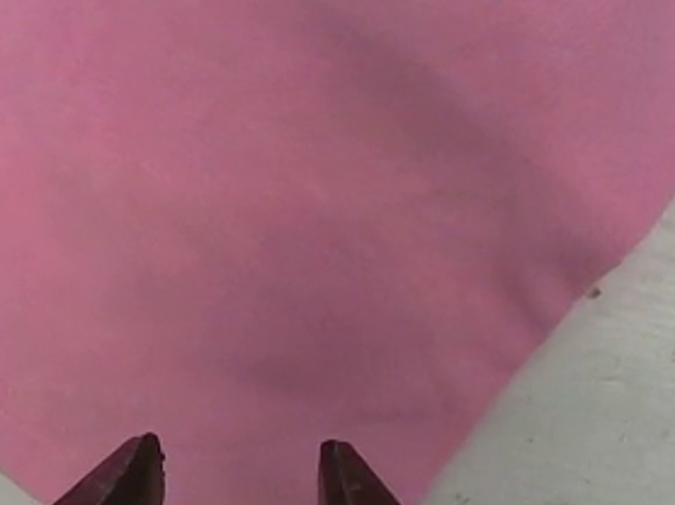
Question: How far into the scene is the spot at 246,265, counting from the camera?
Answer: Approximately 189 mm.

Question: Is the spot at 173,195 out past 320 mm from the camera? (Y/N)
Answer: N

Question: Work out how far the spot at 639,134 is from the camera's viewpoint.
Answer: Looks like 167 mm.

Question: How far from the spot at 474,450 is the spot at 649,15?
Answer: Close to 87 mm.

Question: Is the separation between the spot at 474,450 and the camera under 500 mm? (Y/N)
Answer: Y

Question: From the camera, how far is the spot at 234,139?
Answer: Around 182 mm.

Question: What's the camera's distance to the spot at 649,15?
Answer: That's 164 mm.

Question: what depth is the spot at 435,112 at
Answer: It's roughly 175 mm from the lens.

